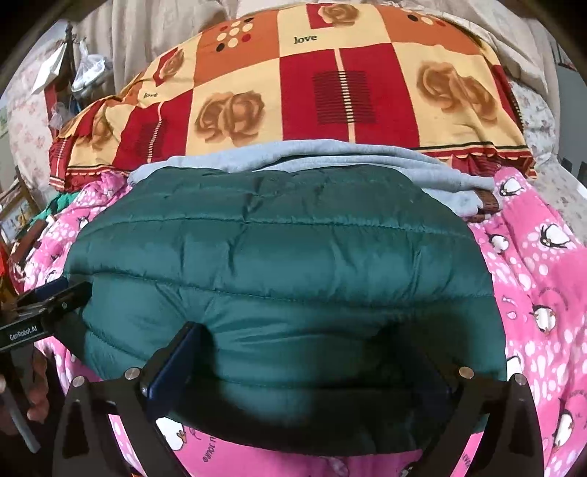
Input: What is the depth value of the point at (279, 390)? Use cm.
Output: ~8.8 centimetres
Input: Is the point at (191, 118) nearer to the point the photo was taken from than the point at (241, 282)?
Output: Nope
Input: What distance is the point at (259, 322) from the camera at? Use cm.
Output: ~9.8 centimetres
